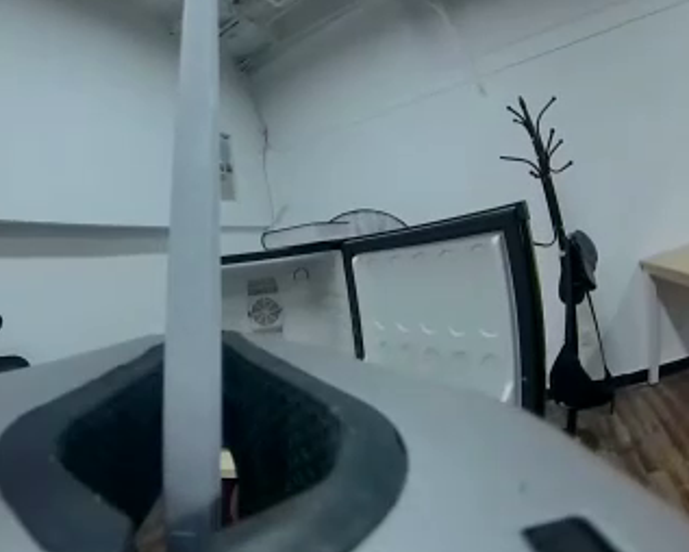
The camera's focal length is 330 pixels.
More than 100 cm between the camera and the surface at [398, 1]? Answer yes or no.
Yes
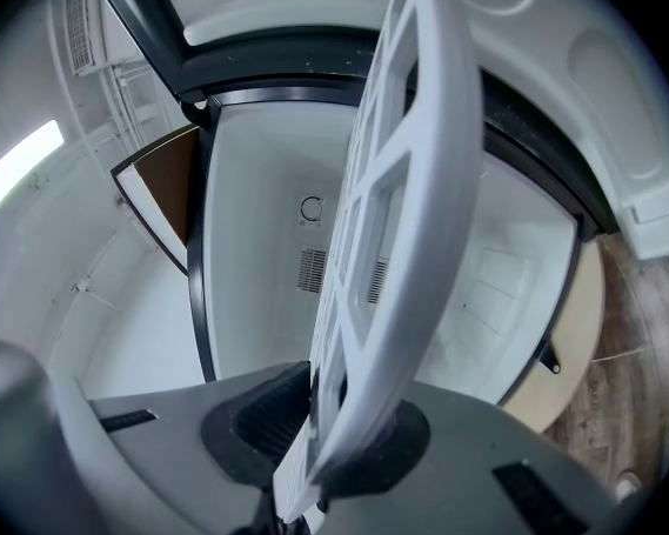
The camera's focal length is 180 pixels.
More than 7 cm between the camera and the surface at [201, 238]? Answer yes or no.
Yes
